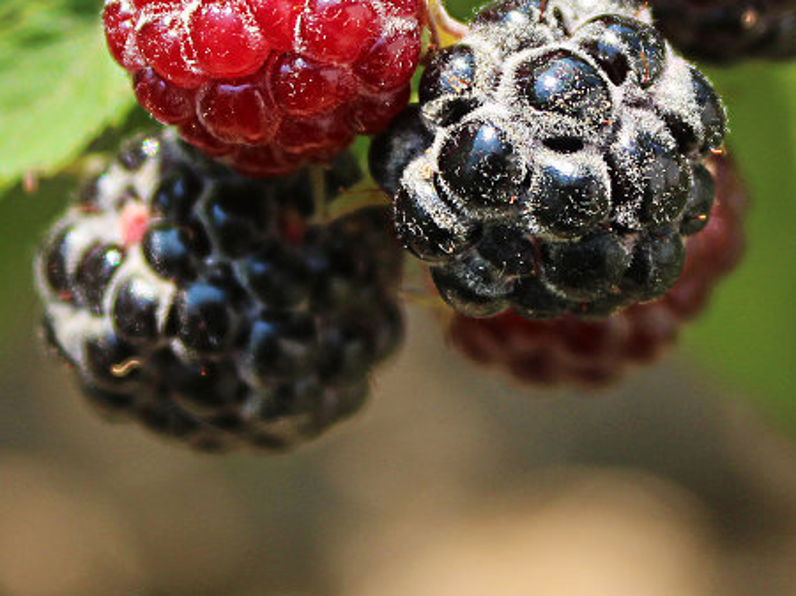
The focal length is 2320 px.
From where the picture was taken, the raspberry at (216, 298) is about 9.5 cm away.
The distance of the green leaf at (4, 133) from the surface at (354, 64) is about 2.1 cm.
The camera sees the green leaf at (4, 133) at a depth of 10.0 cm.
